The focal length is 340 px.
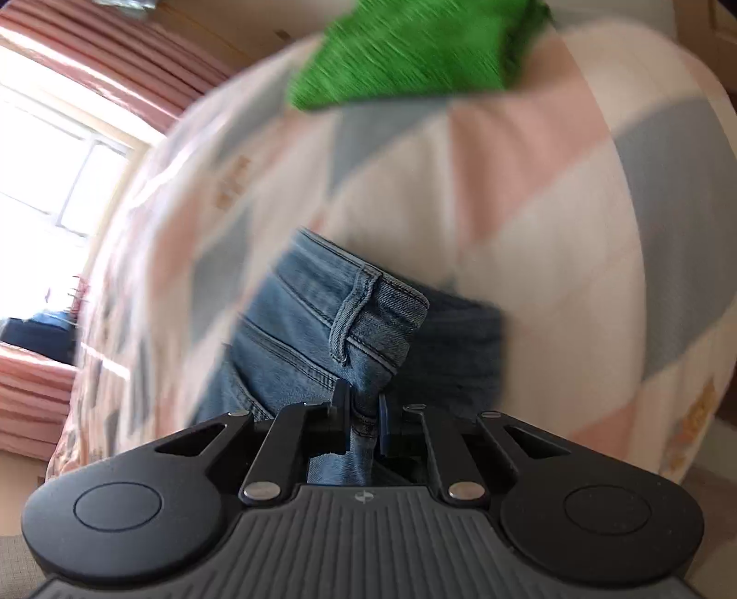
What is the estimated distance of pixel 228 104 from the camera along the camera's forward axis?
56.7 centimetres

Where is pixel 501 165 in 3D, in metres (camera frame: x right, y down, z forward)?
(0.089, -0.098, 0.200)

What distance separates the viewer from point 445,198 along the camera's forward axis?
0.221m

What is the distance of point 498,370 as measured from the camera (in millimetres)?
160

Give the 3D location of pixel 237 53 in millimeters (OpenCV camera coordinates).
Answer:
(-730, -1463, 1427)

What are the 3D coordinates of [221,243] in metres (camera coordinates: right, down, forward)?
(-0.179, -0.086, 0.391)

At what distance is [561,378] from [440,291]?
86 mm

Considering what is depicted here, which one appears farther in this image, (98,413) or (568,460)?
(98,413)

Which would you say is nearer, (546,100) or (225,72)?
(546,100)

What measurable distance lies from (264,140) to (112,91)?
163.5 centimetres

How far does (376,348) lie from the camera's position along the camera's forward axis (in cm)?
14.6

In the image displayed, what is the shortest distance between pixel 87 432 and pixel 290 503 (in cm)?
112.7

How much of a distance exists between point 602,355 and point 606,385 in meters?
0.015

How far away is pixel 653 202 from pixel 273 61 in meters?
0.653

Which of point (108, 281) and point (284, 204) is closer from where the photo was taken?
point (284, 204)

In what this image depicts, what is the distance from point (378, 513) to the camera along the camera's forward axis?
0.052m

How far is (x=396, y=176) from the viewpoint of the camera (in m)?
0.250

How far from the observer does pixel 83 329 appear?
155.9 cm

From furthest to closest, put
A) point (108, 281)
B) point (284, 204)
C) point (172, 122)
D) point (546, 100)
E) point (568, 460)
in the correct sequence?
point (172, 122)
point (108, 281)
point (284, 204)
point (546, 100)
point (568, 460)

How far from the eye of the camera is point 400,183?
24.6 cm

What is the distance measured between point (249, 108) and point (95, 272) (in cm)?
206.0

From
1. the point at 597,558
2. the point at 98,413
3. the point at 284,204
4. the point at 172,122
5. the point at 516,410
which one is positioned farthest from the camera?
the point at 172,122

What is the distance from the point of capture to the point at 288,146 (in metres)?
0.363
